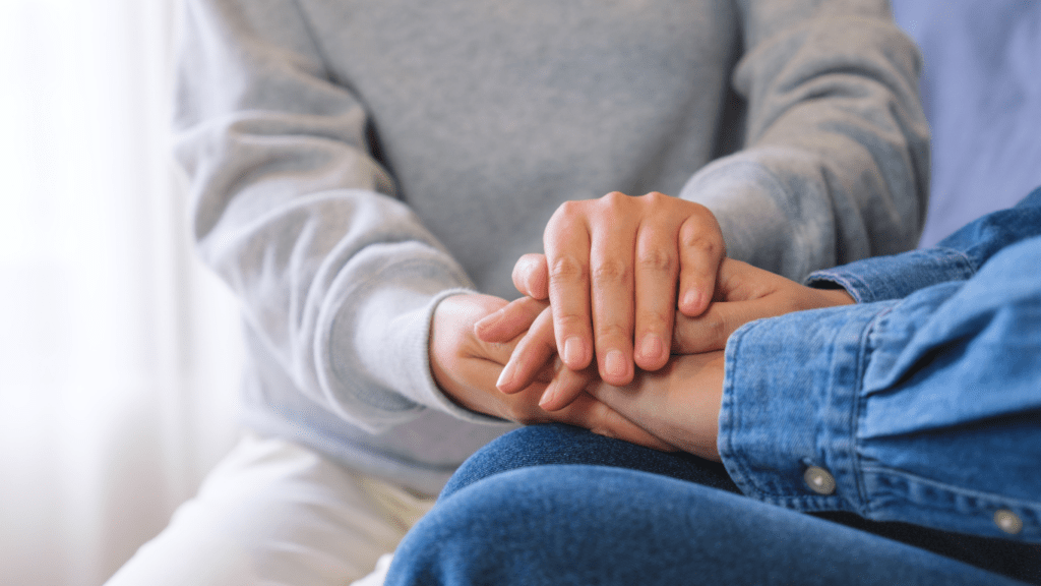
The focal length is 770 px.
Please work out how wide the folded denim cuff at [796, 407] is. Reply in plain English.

The span of the folded denim cuff at [796, 407] from edge to edge is 64 millimetres.

